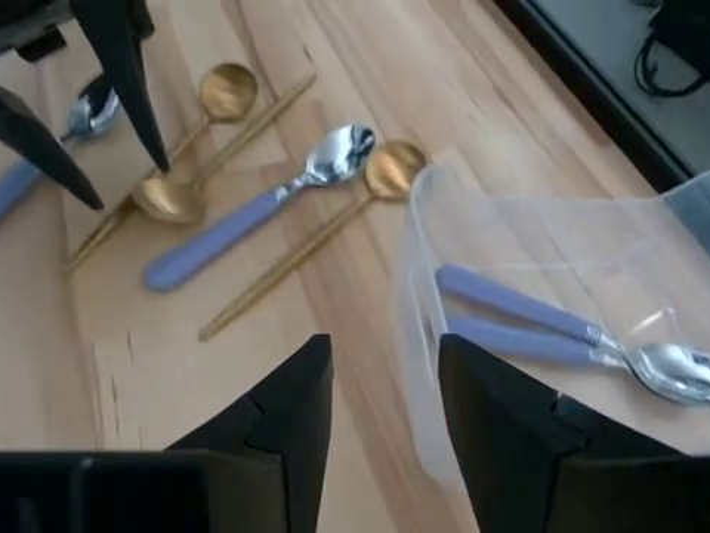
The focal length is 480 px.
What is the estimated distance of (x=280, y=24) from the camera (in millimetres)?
383

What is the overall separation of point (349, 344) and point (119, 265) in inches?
5.06

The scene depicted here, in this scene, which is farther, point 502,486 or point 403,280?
point 403,280

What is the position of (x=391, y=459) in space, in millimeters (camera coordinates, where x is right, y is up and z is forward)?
(17, -90, 222)

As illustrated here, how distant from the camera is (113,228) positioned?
0.854ft

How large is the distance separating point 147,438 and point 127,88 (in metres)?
0.156

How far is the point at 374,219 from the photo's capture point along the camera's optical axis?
0.294 m

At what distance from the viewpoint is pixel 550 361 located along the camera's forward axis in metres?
0.259

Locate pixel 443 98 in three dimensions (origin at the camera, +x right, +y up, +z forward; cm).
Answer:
(6.7, 12.9, 36.8)

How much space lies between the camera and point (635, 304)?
29.4 cm

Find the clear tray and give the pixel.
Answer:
(706, 209)

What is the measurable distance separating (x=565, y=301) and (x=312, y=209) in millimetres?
161

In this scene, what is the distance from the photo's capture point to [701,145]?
1.699 m

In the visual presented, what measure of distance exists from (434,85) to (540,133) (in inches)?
3.53

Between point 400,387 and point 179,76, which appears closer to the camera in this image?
point 400,387

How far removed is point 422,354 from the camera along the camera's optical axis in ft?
0.828

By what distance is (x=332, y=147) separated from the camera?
0.982 ft
